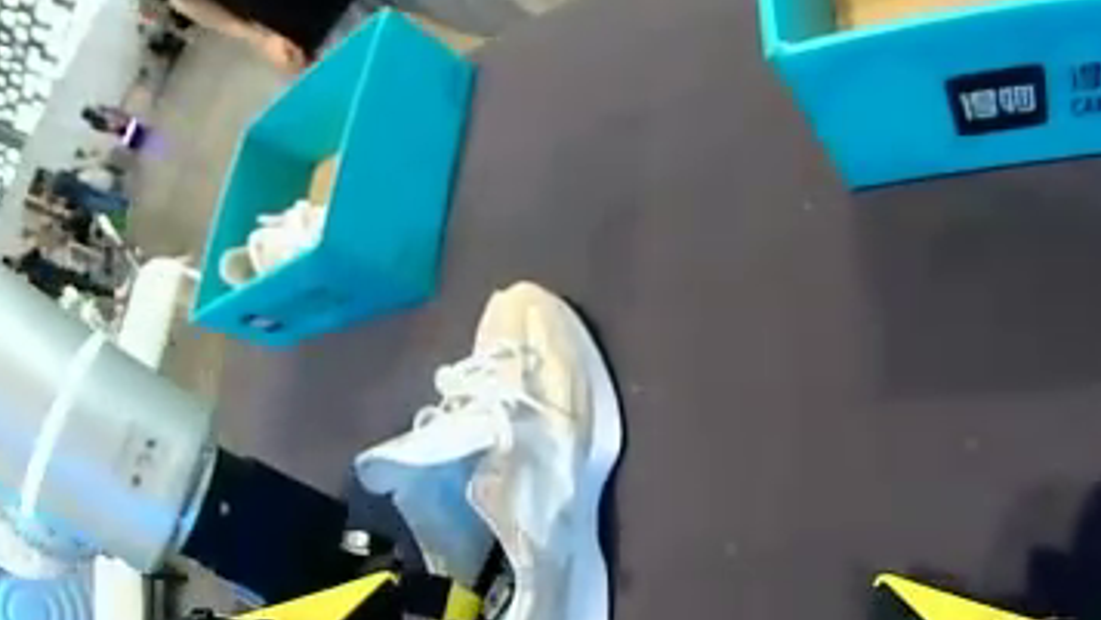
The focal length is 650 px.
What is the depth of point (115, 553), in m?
0.225
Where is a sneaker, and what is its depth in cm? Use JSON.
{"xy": [516, 448], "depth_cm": 39.0}
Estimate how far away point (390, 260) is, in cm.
57.6
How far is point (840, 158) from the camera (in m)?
0.371
